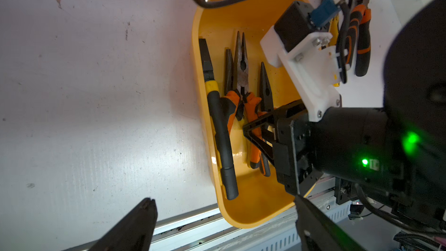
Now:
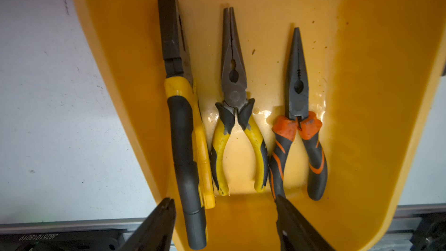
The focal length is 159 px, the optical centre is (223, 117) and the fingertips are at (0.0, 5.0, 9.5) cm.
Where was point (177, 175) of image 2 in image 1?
[217, 142]
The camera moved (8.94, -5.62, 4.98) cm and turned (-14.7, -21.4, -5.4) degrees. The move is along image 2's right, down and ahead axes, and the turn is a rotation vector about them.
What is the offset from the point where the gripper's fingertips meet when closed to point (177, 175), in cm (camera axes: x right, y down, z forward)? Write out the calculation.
Same point in image 1: (217, 142)
Lens distortion: small
With the camera's turn undone = (217, 142) rotated by (14.7, 21.4, 5.4) degrees = (278, 103)
Parallax in x = 278 - 177 = 101 px
Pixels from centre = 278 - 223 = 55 px
Depth = (focal length · move right - pixels from centre · move ahead) / parallax = (159 · 8.94 - 55 · 4.98) / 101 = (1421.46 - 273.9) / 101 = 1147.56 / 101 = 11.4 cm
Right of the camera ≈ -3.3 cm
Down from the camera ≈ 3.9 cm
From the fingertips = (right, down, depth) - fingertips = (-3.3, 3.9, 11.4) - (0.0, 5.0, 9.5) = (-3.3, -1.1, 1.9) cm
Is that point where the fingertips would close? no
